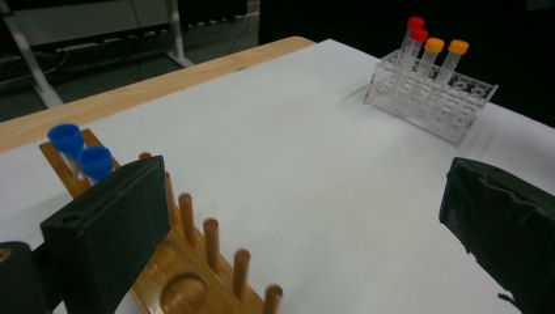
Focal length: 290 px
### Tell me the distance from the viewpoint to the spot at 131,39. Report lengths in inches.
79.2

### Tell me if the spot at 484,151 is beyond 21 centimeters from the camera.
Yes

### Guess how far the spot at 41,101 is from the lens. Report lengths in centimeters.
140.3

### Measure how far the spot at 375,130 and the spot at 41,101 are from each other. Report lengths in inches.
65.5

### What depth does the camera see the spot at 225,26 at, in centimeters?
240.2

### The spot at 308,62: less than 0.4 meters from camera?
No

